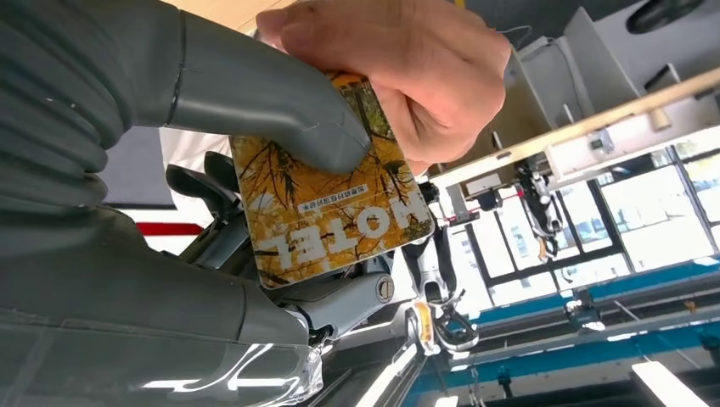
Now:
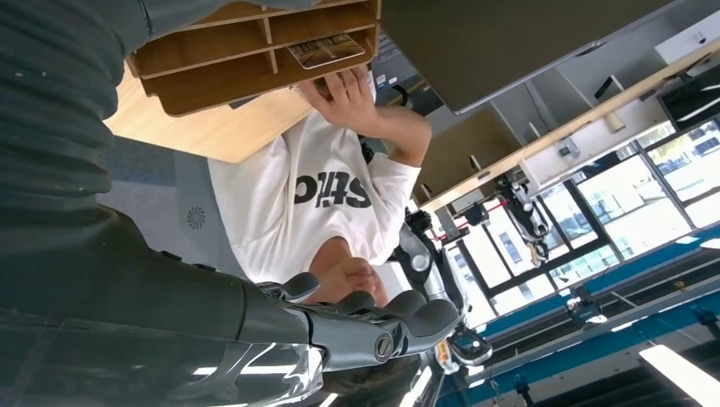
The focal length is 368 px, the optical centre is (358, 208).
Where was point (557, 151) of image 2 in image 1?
[589, 142]
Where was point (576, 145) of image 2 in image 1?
[612, 139]
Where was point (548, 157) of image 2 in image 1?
[578, 147]
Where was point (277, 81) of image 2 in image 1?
out of view
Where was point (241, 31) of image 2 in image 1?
out of view
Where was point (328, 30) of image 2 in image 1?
out of view
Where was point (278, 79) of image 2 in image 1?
out of view
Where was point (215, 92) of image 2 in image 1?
out of view
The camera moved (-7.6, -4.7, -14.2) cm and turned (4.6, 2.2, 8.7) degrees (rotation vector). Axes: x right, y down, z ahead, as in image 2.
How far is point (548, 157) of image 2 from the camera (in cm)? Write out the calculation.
Match in image 1: (578, 147)
Lens distortion: small
With the camera's turn undone = (578, 147) rotated by (-4.6, -2.2, -8.7) degrees = (547, 148)
Shift in y = 148 - 157 = -9 px, too small to triangulate
Depth by eye: about 278.9 cm
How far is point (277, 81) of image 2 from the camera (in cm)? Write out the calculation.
Match in image 1: out of view, so can't triangulate
Depth by eye: about 32.7 cm
